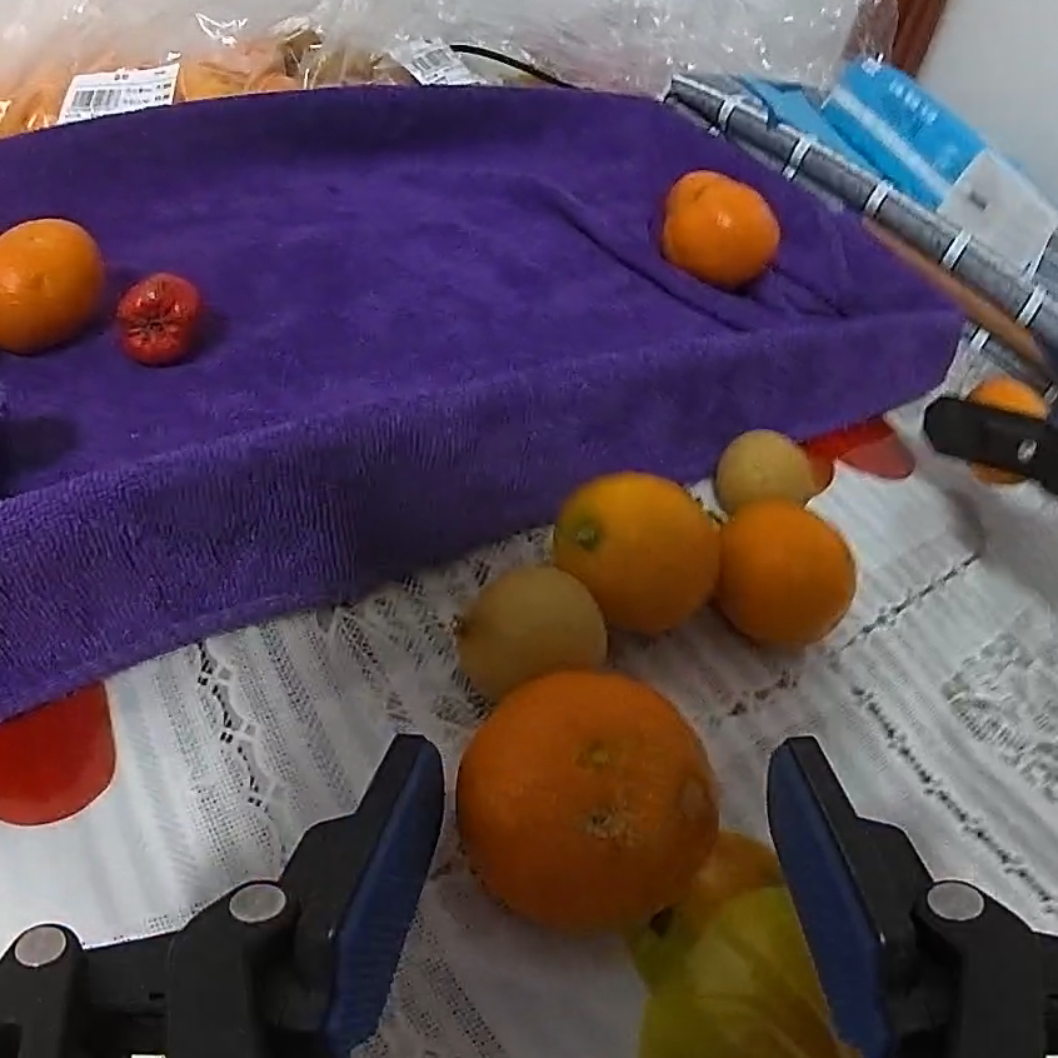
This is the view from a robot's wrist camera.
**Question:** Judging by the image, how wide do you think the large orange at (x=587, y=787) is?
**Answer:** 3.9 centimetres

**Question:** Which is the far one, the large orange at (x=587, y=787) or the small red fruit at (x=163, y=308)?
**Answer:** The small red fruit

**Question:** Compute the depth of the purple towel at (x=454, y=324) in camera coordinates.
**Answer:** 21.5 centimetres

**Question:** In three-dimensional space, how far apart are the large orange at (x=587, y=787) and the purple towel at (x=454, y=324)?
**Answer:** 15.5 centimetres

